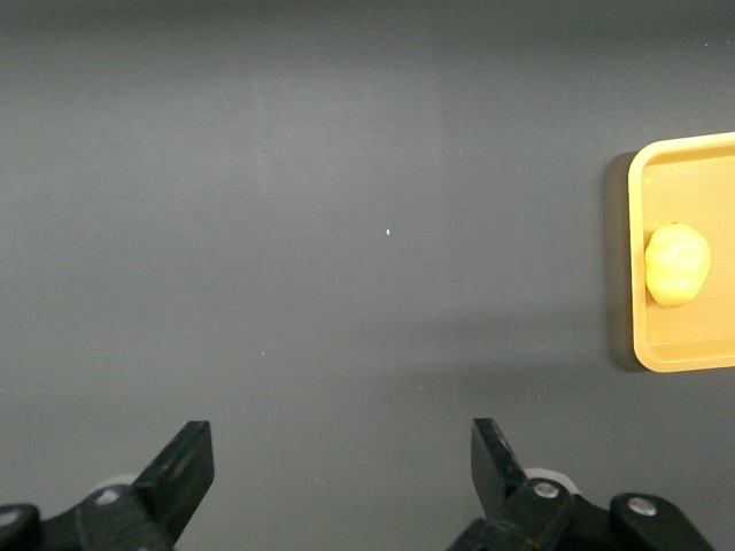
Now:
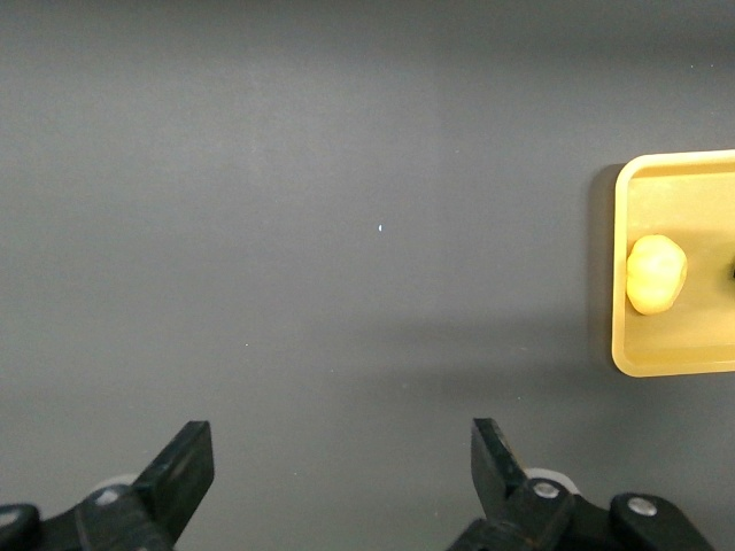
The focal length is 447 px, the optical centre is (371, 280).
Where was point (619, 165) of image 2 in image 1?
[632, 154]
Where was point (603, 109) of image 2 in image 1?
[612, 97]
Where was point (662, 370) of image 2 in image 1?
[687, 363]
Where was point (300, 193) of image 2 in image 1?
[307, 202]
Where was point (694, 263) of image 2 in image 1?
[717, 251]
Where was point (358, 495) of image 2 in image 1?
[380, 497]
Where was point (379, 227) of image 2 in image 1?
[387, 231]
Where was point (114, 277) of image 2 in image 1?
[135, 292]
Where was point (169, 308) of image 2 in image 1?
[188, 320]
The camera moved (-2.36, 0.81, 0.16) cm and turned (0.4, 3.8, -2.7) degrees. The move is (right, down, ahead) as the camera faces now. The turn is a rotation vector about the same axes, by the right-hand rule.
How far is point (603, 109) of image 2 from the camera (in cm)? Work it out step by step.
Match in image 1: (612, 97)
Lens distortion: small
With the camera's turn undone = (612, 97) rotated by (-0.4, -3.8, 2.7) degrees = (582, 117)
Disparity in x = 582 - 603 = -21 px
Pixels from centre = 582 - 371 = 211 px
Depth = (focal length * move right - pixels from centre * move ahead) / disparity = (447 * (-2.36) - 211 * 0.16) / (-21) = (-1054.92 - 33.76) / (-21) = -1088.68 / (-21) = 51.8 cm
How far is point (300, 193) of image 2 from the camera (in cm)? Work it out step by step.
Match in image 1: (307, 202)
Lens distortion: small
With the camera's turn undone = (307, 202) rotated by (-0.4, -3.8, 2.7) degrees = (280, 201)
Disparity in x = 280 - 300 = -20 px
Pixels from centre = 280 - 371 = -91 px
Depth = (focal length * move right - pixels from centre * move ahead) / disparity = (447 * (-2.36) - (-91) * 0.16) / (-20) = (-1054.92 - (-14.56)) / (-20) = -1040.36 / (-20) = 52.0 cm
